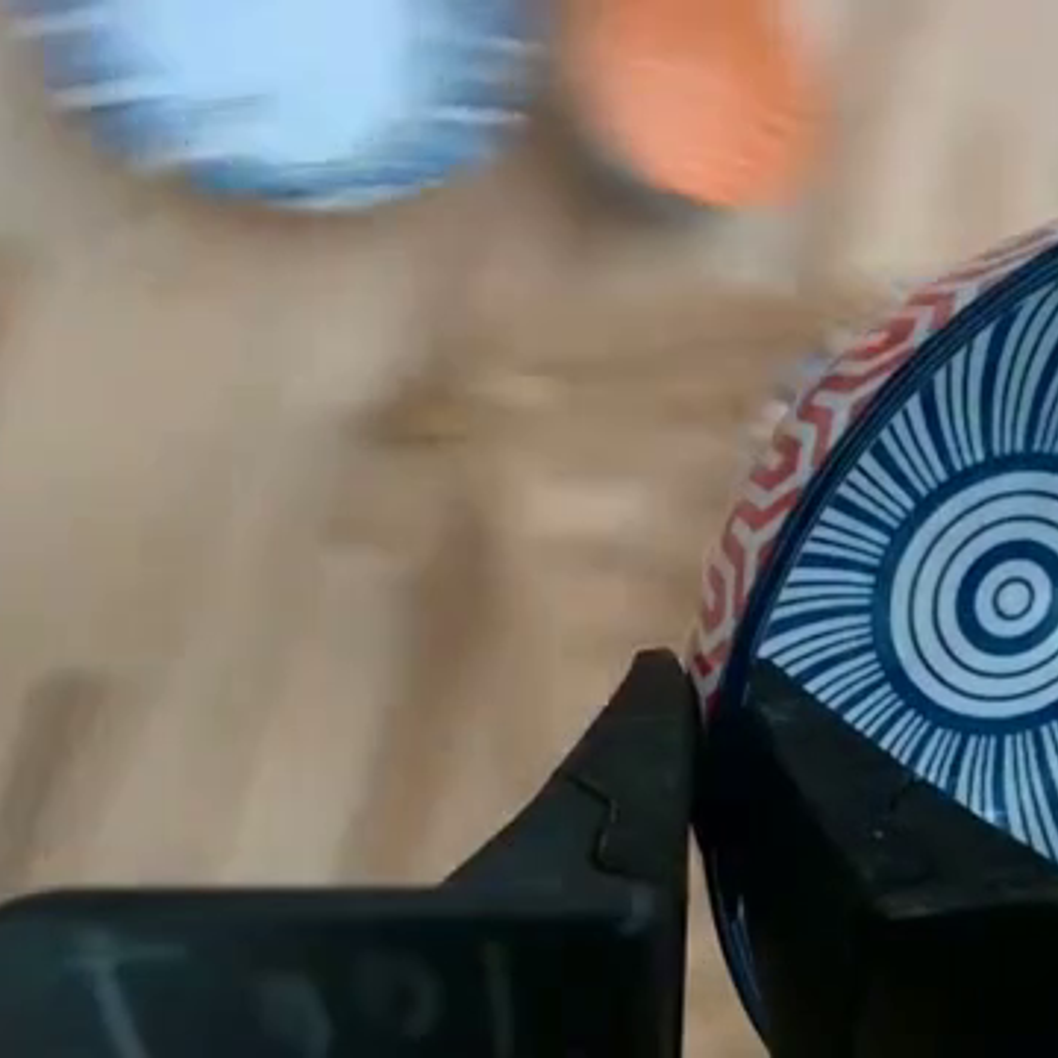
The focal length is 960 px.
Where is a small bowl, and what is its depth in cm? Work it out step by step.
Position in the image: (304, 104)
Opposite edges: (60, 105), (521, 105)
Apparent size = 521 − 60 = 461 px
True size ≈ 17.6 cm
Distance = focal length × true size / apparent size = 960 × 17.6 / 461 = 36.7 cm
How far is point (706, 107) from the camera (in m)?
0.420
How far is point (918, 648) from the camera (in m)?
0.137
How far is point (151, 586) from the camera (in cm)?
34.1
